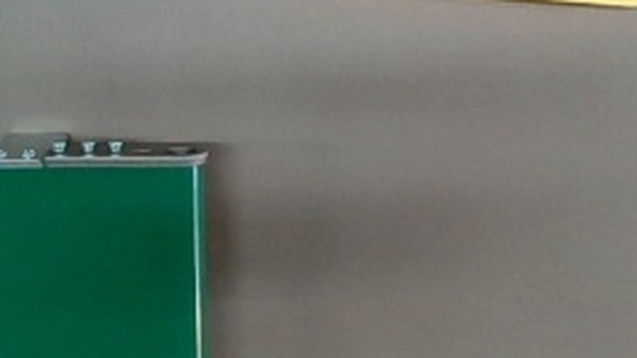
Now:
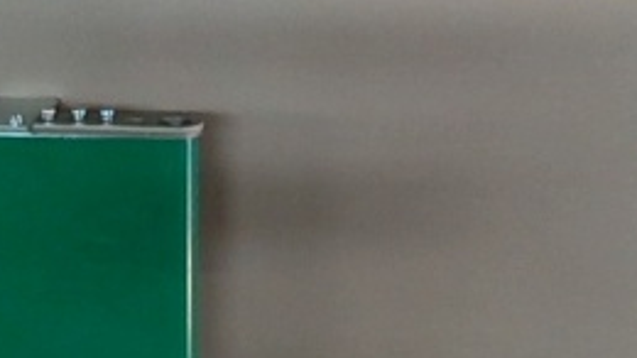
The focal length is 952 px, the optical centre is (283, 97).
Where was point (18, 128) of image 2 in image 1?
[30, 161]
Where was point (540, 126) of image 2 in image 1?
[531, 146]
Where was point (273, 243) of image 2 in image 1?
[278, 268]
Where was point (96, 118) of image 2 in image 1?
[105, 150]
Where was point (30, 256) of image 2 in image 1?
[45, 284]
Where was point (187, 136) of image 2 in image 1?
[193, 163]
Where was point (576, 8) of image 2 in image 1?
[562, 32]
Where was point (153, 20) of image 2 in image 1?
[157, 56]
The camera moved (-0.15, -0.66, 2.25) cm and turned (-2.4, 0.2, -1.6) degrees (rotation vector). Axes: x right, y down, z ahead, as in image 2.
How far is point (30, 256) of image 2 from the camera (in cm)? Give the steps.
Match in image 1: (45, 284)
Lens distortion: small
Without the rotation = (45, 284) rotated by (2.4, -0.2, 1.6) degrees = (39, 236)
Disparity in y = 236 - 256 = -20 px
Pixels from centre = 236 - 97 = 139 px
Depth = (focal length × move down - pixels from centre × move ahead) / disparity = (952 × (-0.66) - 139 × 2.25) / (-20) = (-628.32 - 312.75) / (-20) = -941.07 / (-20) = 47.1 cm
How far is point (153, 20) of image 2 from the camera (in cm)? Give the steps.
Match in image 1: (157, 56)
Lens distortion: small
Without the rotation = (157, 56) rotated by (2.4, -0.2, 1.6) degrees = (155, 12)
Disparity in y = 12 - 20 = -8 px, too small to triangulate
Estimated depth ≈ 51.4 cm
